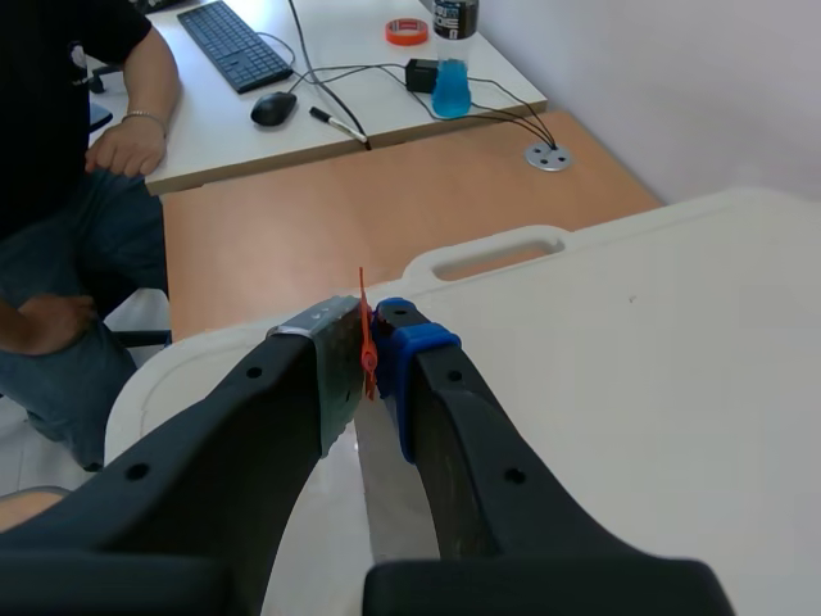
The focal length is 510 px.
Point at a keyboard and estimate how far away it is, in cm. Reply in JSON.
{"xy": [226, 39], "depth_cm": 100.4}
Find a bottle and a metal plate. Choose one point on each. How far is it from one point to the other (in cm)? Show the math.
Bottle: at (459, 19), depth ≈ 73.3 cm
Metal plate: at (545, 159), depth ≈ 79.6 cm
Gap across the image ≈ 23.6 cm
Depth gap = 79.6 − 73.3 = 6.3 cm
Distance = √(gap across the image² + depth gap²) = √(23.6² + 6.3²) = 24.4 cm
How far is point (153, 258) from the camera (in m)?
0.98
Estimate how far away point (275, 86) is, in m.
0.92
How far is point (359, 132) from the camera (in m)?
0.82
